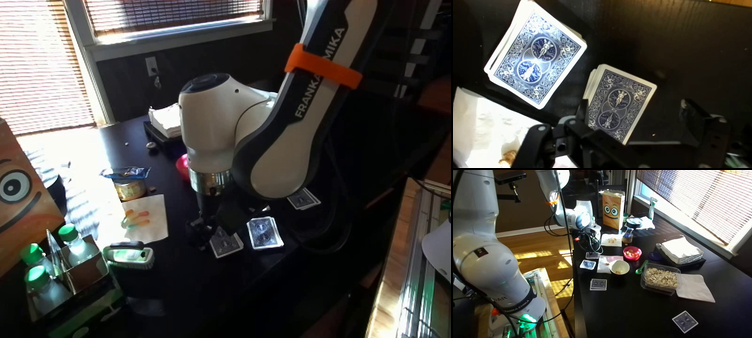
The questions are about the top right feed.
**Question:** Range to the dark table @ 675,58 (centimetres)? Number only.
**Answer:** 17.5

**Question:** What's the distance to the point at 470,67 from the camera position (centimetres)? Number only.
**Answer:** 18.2

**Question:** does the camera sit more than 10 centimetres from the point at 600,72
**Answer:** Yes

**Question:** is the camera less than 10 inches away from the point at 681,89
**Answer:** Yes

